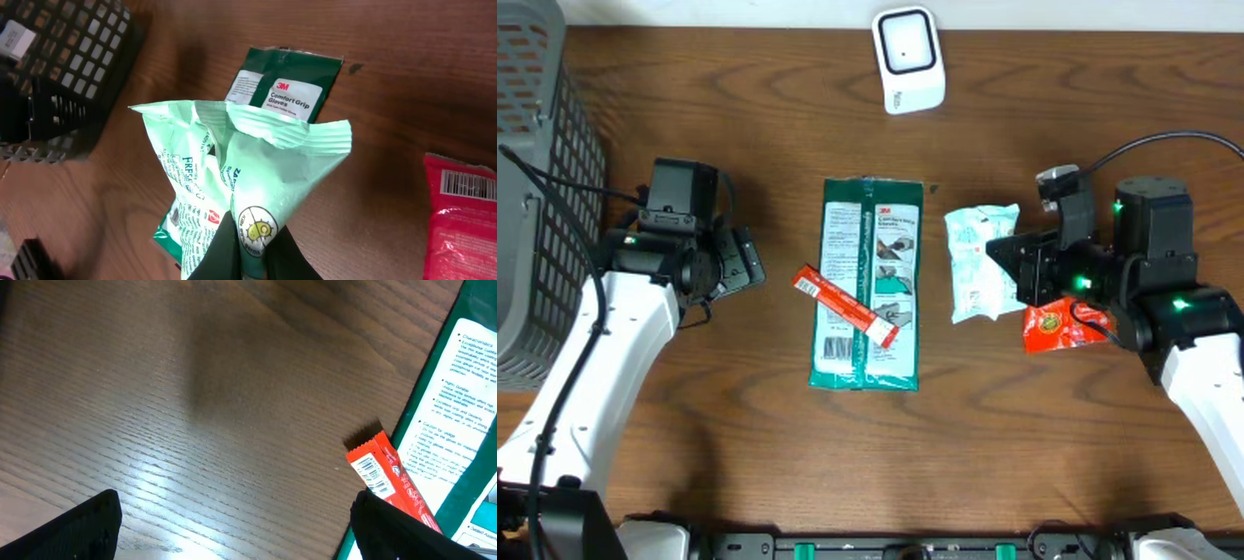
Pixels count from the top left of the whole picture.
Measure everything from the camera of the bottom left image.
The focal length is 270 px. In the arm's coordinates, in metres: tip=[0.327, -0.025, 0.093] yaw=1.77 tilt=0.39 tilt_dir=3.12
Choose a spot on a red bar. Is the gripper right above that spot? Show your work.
Red bar: pixel (387, 480)
Where the gripper would land: (220, 444)
Error right in the image: about 0.115 m
Error up in the image: about -0.022 m
Image right, in the arm's axes = (cos(yaw), sin(yaw)) = (cos(1.77), sin(1.77)) = (-0.198, 0.980)
Image up, in the arm's axes = (-sin(yaw), cos(yaw)) = (-0.980, -0.198)
Move = error right * image right + error up * image up = 0.115 * (-0.198, 0.980) + (-0.022) * (-0.980, -0.198) = (-0.001, 0.117) m
Target = tip + move = (0.327, -0.025) + (-0.001, 0.117) = (0.326, 0.092) m
Distance to move = sqrt((-0.001)^2 + 0.117^2) = 0.117 m
Lined up (within 0.02 m)? 0.117 >= 0.02, so no
